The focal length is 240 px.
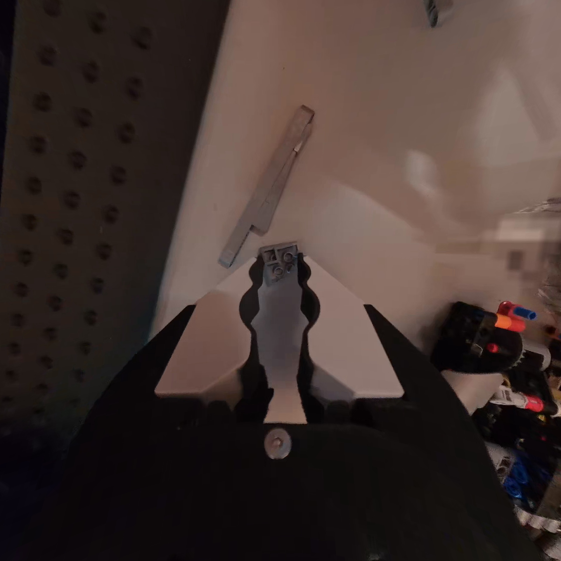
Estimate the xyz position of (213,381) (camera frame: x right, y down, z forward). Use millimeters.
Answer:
(-19, 28, 65)

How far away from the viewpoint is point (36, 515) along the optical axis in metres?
0.176

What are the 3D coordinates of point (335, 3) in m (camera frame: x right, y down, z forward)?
(0.030, -0.149, 0.126)

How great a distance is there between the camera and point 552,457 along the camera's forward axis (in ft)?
0.359

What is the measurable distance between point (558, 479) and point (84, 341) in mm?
260

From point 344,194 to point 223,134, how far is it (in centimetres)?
8.2

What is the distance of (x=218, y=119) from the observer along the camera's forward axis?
0.460 feet

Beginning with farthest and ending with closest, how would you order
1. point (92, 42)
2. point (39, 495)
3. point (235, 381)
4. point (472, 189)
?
point (39, 495)
point (472, 189)
point (92, 42)
point (235, 381)

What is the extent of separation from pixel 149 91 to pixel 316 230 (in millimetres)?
115

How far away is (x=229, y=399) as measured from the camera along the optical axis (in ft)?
0.229

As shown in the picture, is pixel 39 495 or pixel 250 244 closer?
pixel 250 244

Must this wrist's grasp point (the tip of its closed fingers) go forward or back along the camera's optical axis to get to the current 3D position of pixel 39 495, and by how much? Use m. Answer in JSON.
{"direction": "forward", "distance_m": 0.024}

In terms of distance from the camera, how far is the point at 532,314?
0.127m

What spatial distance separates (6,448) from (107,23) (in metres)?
0.277

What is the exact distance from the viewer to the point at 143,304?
155mm

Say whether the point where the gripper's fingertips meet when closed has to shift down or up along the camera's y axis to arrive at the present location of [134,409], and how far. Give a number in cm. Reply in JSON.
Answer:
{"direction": "down", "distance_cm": 4.7}

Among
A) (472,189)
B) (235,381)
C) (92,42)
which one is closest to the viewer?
(235,381)

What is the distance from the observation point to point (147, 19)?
0.373 ft

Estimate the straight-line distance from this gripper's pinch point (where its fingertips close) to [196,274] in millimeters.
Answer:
59

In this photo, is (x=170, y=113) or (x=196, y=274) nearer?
(x=170, y=113)

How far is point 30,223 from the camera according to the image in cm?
13.7

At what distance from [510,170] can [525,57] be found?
0.057m

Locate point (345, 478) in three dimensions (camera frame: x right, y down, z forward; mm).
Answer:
(12, 38, 45)

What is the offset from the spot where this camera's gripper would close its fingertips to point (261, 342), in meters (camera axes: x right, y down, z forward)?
(-0.014, 0.059, 0.016)

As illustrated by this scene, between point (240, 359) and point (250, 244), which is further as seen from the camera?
point (250, 244)

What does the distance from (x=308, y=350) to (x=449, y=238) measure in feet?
0.432

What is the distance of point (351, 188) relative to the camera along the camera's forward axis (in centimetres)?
14.5
